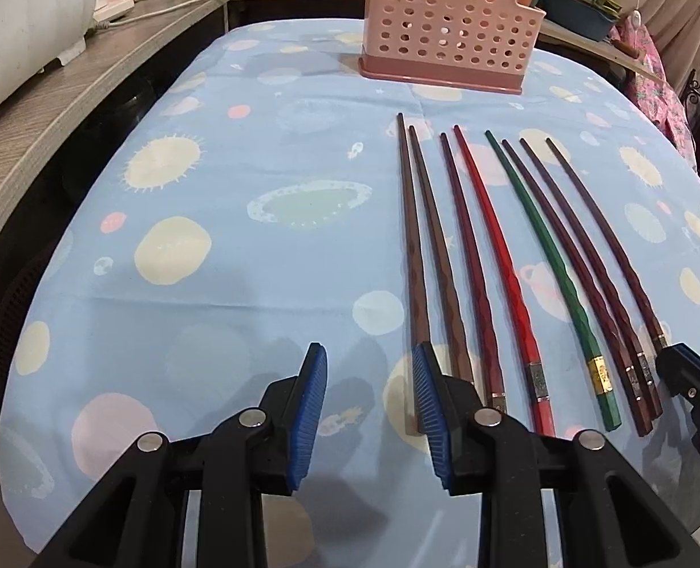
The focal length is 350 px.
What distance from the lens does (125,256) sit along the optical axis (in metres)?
0.175

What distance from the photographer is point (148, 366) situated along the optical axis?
142 millimetres

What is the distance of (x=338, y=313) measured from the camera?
0.537 feet

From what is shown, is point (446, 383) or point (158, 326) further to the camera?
point (158, 326)

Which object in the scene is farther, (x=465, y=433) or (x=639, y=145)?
(x=639, y=145)

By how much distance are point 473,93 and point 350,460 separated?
33.8 cm

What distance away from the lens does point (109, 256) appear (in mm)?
174

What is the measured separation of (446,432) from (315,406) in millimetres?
43

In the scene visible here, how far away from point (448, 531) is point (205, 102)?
0.354 meters

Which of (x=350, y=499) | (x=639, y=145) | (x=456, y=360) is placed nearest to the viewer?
(x=350, y=499)

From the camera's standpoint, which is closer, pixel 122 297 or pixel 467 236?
pixel 122 297

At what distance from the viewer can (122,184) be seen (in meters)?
0.209

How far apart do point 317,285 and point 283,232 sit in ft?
0.132

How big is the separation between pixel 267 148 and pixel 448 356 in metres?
0.183

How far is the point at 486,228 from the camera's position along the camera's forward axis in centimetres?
19.8

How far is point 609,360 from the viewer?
5.89 inches

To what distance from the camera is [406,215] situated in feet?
0.656

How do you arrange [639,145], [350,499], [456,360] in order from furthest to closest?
[639,145], [456,360], [350,499]

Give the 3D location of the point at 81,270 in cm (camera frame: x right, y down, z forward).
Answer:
(-16.4, -0.5, 16.7)

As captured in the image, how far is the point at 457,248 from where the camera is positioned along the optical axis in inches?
7.43

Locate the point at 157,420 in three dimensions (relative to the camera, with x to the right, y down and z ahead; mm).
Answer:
(-84, 61, 129)

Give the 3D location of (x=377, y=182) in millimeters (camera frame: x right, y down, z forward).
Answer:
(17, -64, 215)

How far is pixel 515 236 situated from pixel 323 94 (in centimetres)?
20.6
